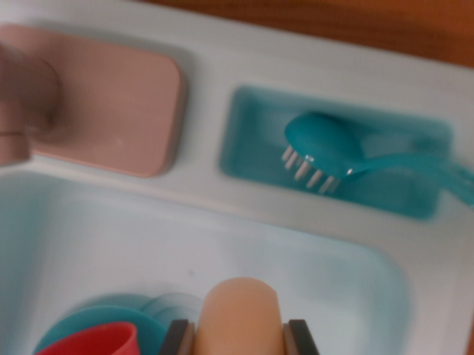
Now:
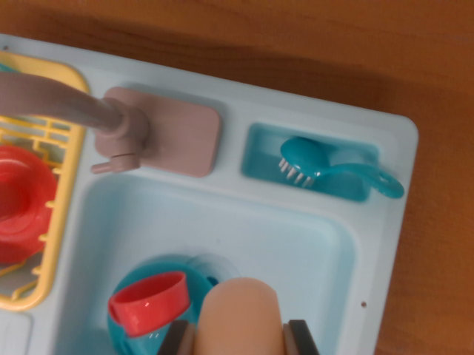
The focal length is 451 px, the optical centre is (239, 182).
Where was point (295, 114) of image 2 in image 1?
[309, 70]
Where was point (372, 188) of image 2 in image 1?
[444, 196]
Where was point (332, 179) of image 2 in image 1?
[369, 180]
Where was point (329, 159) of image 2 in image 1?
[364, 148]
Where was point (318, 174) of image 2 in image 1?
[350, 171]
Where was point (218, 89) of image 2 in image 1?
[181, 28]
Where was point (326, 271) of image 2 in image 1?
[355, 321]
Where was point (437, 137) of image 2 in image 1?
out of view
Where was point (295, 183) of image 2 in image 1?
[309, 187]
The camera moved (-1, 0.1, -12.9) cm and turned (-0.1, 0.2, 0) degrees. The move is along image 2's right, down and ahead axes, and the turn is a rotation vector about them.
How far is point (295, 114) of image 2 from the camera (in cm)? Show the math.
Match in image 1: (309, 70)
Lens distortion: small
Corrected for the turn = (309, 70) rotated by (0.1, -0.2, 0) degrees = (307, 69)
Shift in y = 69 - 114 = -45 px
Pixels from centre = 69 - 182 = -113 px
Depth = (focal length * move down - pixels from centre * move ahead) / shift = (451 * 0.1 - (-113) * (-12.9)) / (-45) = (45.1 - 1457.7) / (-45) = -1412.6 / (-45) = 31.4 cm
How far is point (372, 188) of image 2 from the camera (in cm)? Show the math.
Match in image 1: (444, 196)
Lens distortion: small
Corrected for the turn = (444, 196) rotated by (0.1, -0.2, 0) degrees = (442, 195)
Shift in x = 442 - 372 = 70 px
Pixels from centre = 442 - 239 = 203 px
Depth = (focal length * move right - pixels from centre * move ahead) / shift = (451 * (-1) - 203 * (-12.9)) / 70 = (-451 - (-2618.7)) / 70 = 2167.7 / 70 = 31.0 cm
